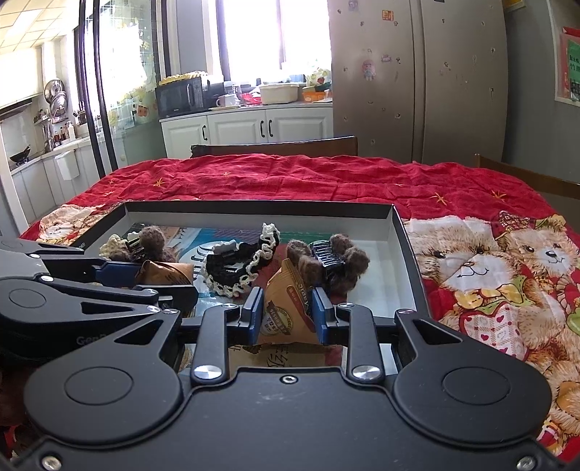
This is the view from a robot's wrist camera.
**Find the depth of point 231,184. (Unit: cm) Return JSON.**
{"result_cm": 41.4}

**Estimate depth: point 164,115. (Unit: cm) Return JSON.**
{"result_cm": 185.8}

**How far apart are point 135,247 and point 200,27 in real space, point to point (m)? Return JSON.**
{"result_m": 2.384}

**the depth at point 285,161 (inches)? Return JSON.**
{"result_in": 18.9}

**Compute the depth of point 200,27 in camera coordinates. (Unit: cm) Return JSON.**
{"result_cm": 173.7}

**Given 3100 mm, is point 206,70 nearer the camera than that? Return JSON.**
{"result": true}

